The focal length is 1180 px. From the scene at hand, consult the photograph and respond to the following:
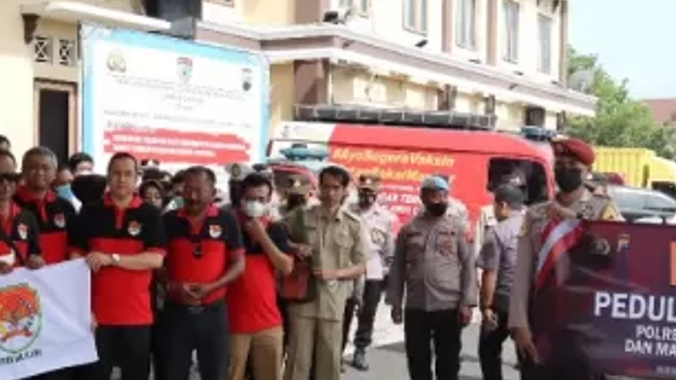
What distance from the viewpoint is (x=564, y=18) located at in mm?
37143

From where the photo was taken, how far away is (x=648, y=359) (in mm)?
6644

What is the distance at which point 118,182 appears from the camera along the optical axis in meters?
7.00

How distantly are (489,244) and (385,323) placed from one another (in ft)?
19.6

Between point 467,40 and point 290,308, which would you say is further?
point 467,40

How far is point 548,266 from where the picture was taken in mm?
6516

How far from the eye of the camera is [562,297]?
6.64m

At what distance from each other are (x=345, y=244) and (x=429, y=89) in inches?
785

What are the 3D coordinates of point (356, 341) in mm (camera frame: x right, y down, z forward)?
(179, 1461, 11452)

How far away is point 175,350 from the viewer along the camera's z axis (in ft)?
23.5

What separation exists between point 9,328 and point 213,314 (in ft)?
4.18

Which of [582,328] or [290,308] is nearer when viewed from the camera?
[582,328]

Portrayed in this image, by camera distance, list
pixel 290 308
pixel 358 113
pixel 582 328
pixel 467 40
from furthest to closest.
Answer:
pixel 467 40
pixel 358 113
pixel 290 308
pixel 582 328

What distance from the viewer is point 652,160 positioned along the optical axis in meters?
36.4

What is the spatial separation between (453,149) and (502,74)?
1503cm

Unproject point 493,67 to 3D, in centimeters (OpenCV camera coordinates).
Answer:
(383, -303, 3085)

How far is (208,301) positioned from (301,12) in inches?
596

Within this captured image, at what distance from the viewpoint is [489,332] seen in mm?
9229

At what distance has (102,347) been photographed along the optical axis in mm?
7139

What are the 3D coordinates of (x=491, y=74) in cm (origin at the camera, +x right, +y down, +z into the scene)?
(365, -277, 2981)

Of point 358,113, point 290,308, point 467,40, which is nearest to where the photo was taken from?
point 290,308

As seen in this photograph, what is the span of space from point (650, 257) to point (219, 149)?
8514mm
